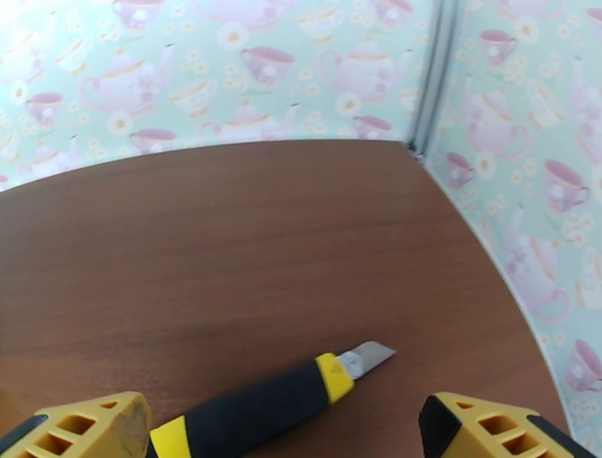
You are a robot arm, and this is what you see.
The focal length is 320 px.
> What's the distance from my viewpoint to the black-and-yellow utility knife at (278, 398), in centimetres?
16.3 centimetres
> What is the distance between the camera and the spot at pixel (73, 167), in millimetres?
381 millimetres
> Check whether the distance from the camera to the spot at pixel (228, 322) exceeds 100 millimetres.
yes
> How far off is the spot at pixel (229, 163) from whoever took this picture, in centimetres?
34.7 centimetres
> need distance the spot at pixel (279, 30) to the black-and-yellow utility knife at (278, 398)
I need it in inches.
15.3 inches
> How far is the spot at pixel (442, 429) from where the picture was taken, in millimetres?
76 millimetres
